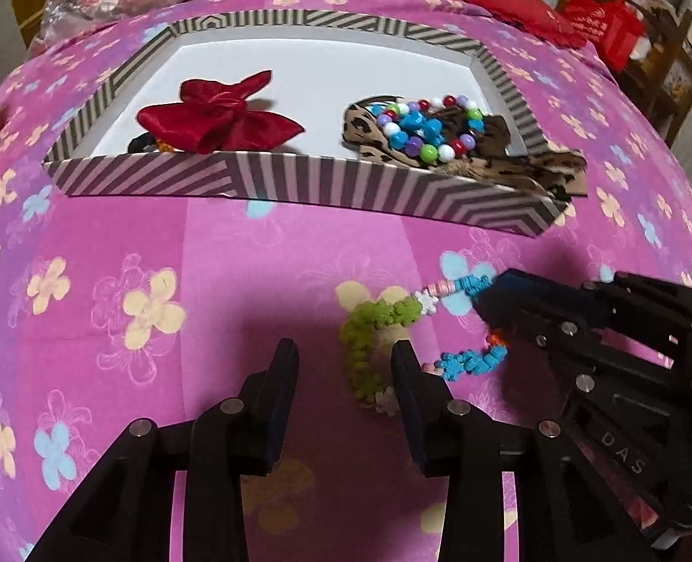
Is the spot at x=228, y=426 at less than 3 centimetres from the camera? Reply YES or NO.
NO.

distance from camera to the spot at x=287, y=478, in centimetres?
10.7 centimetres.

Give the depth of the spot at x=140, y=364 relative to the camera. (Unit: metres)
0.119 metres.

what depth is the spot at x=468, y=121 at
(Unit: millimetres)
164 millimetres.

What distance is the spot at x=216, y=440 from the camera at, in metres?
0.065 metres.

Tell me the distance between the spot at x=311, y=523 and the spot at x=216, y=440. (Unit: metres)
0.073 metres.

